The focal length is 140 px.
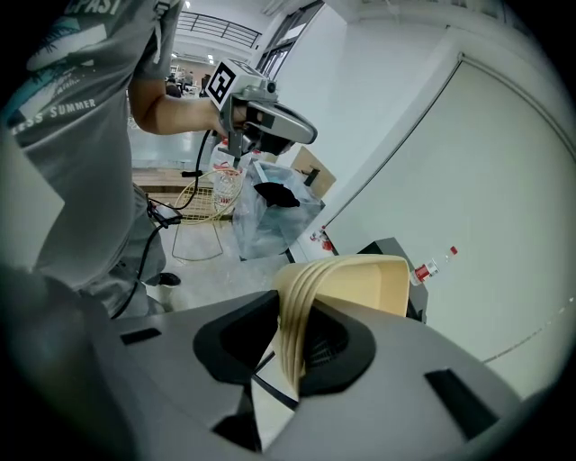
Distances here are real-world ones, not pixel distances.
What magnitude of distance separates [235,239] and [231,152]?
1215 millimetres

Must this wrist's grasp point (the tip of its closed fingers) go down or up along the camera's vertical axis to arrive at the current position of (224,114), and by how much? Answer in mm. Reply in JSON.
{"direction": "up", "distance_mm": 231}

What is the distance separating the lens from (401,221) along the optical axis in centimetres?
79.7

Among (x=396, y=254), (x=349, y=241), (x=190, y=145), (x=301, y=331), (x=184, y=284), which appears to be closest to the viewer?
(x=301, y=331)

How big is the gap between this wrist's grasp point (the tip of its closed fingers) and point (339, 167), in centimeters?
105.2

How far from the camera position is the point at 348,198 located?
3.600 ft

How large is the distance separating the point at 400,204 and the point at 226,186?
1.412 metres

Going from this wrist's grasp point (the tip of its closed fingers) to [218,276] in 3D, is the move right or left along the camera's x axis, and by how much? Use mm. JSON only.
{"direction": "left", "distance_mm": 594}

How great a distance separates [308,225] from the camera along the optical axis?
1.204m

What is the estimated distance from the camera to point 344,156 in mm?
897

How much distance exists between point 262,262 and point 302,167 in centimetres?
101.6

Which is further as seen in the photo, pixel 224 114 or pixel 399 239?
pixel 399 239

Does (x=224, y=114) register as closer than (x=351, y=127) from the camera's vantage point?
Yes

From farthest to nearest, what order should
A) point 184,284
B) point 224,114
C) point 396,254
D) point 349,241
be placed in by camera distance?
1. point 349,241
2. point 184,284
3. point 396,254
4. point 224,114

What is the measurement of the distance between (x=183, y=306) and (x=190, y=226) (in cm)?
74.6

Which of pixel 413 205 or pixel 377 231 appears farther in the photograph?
pixel 377 231

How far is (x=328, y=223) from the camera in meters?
1.331

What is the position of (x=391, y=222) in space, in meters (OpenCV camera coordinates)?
(0.744, -0.045, 0.860)

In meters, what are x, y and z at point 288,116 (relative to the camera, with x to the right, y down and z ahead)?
(-0.001, -0.154, 0.156)

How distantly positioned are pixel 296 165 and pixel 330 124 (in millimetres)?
507

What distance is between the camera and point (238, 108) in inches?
6.45

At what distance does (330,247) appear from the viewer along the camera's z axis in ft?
4.426

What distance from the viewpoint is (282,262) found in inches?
56.97

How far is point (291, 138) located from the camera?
172 mm

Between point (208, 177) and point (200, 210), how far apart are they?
1.328 feet

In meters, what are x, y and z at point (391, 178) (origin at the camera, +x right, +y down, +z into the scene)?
(0.750, -0.368, 0.824)

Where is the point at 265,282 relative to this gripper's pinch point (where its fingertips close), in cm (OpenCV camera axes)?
(-21.2, 44.8, 111.5)
